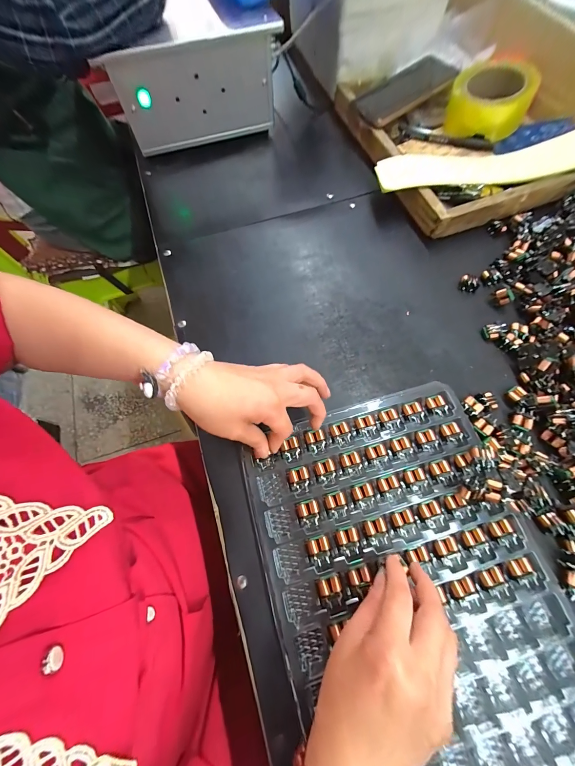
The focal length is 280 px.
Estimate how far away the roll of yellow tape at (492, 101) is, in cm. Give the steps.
Endpoints: (448, 101), (533, 100)
Real size: about 13.1 cm
Size in pixels = sqrt((533 - 448)^2 + (101 - 100)^2) = 85 px
Distance = focal length * real size / size in pixels = 280 * 13.1 / 85 = 43.2 cm
